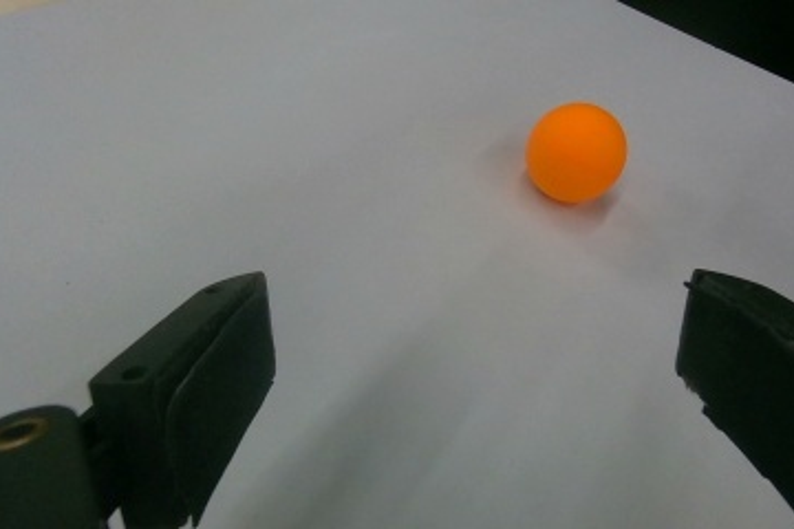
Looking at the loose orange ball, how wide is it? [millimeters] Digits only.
38
